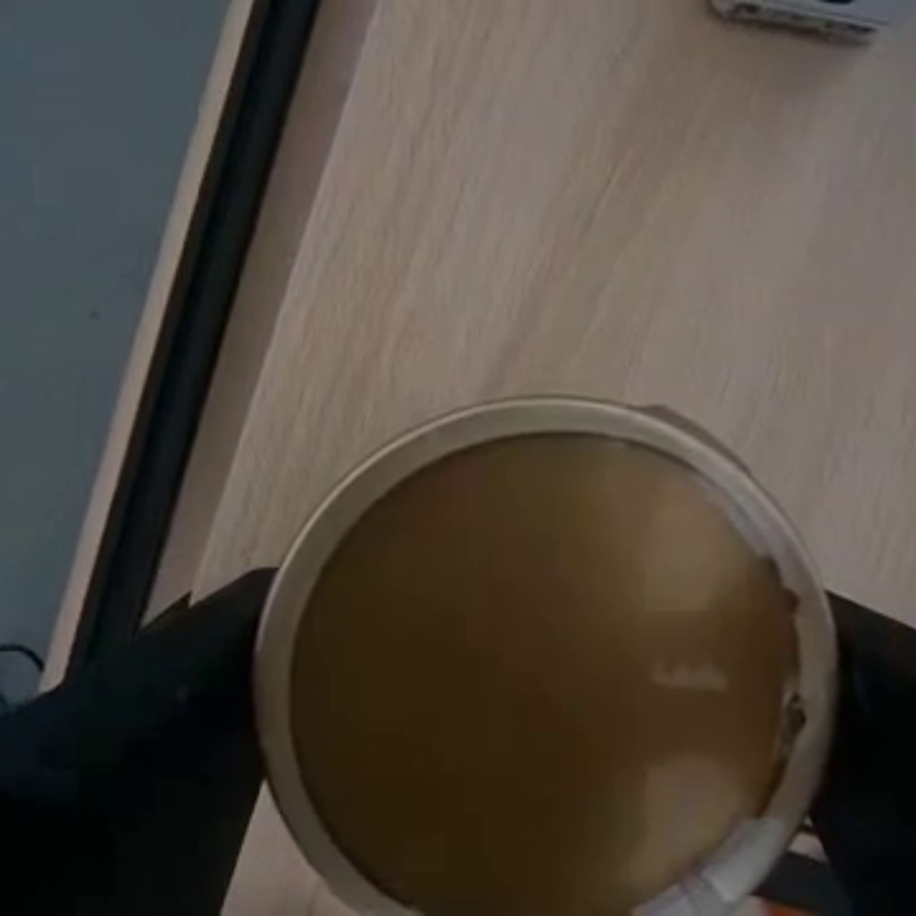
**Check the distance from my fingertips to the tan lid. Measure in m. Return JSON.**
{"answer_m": 0.024}

